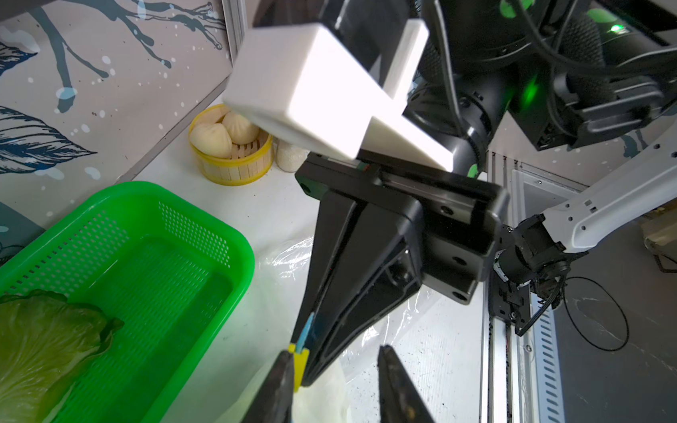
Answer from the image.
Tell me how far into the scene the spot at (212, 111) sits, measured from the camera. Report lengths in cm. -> 55.0 centimeters
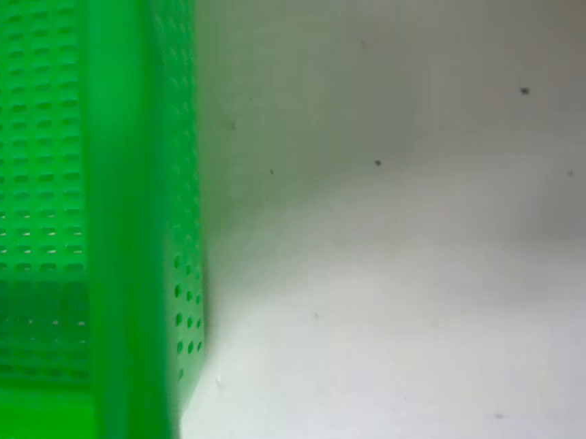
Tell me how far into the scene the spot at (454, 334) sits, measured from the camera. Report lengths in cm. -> 15.3 centimeters
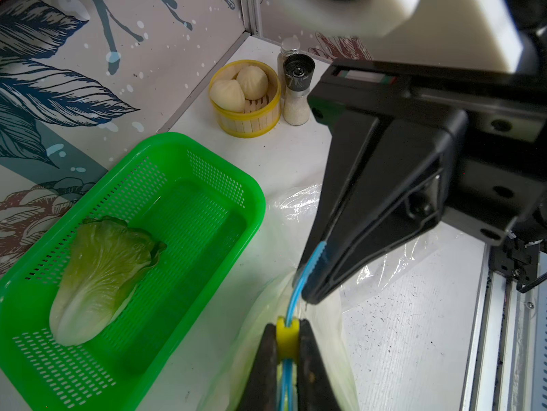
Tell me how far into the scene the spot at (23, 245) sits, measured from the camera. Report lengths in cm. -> 43.8 centimeters
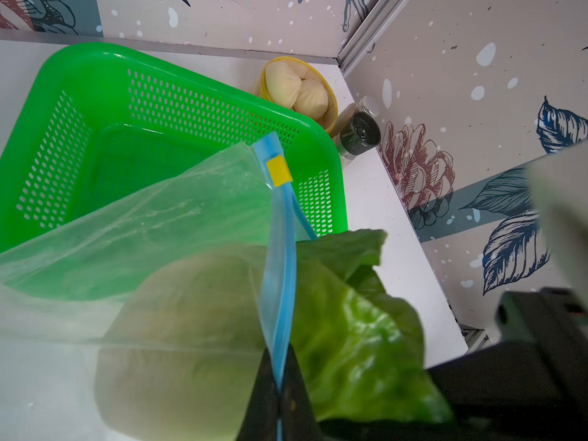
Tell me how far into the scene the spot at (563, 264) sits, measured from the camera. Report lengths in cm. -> 12.8 centimeters
